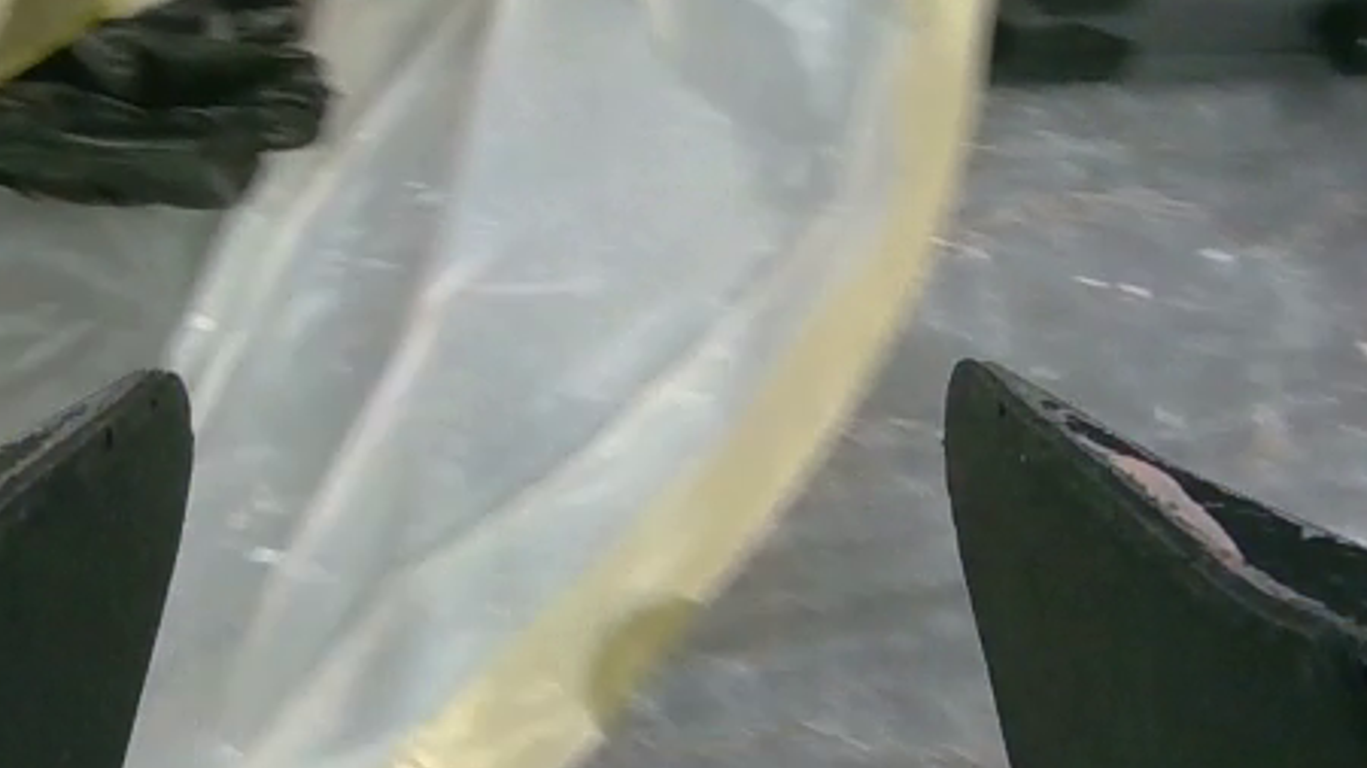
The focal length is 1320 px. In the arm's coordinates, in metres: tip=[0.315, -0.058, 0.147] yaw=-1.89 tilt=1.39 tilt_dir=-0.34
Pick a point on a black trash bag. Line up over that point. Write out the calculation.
Black trash bag: pixel (144, 119)
Spot straight below the gripper: (496, 641)
Offset right in the image ≈ -0.068 m
Offset up in the image ≈ 0.076 m
Image right, in the arm's axes = (cos(yaw), sin(yaw)) = (cos(-1.89), sin(-1.89)) = (-0.314, -0.949)
Image up, in the arm's axes = (-sin(yaw), cos(yaw)) = (0.949, -0.314)
Move = offset right × image right + offset up × image up = -0.068 × (-0.314, -0.949) + 0.076 × (0.949, -0.314) = (0.093, 0.041) m
Target = tip + move = (0.315, -0.058) + (0.093, 0.041) = (0.408, -0.017) m
Distance to move = √(0.093² + 0.041²) = 0.102 m
Lined up before moving (within 0.02 m)? 0.102 ≥ 0.02, so no
